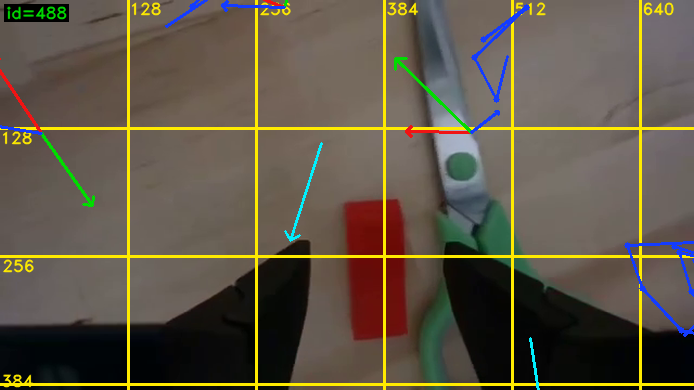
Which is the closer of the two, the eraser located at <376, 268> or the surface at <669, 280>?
eraser located at <376, 268>
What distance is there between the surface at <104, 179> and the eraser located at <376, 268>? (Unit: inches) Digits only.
3.8
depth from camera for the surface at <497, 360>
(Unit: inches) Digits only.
3.0
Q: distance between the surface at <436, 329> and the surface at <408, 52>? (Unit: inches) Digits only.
4.0
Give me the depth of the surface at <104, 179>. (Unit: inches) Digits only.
4.4
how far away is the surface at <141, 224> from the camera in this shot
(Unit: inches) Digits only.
4.6
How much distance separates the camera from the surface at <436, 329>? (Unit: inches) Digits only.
5.2
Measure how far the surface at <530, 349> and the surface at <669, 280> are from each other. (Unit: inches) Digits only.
5.6
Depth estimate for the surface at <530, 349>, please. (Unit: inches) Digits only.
2.5
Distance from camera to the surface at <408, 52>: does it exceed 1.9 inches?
Yes
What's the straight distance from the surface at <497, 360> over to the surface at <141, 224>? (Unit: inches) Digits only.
4.4
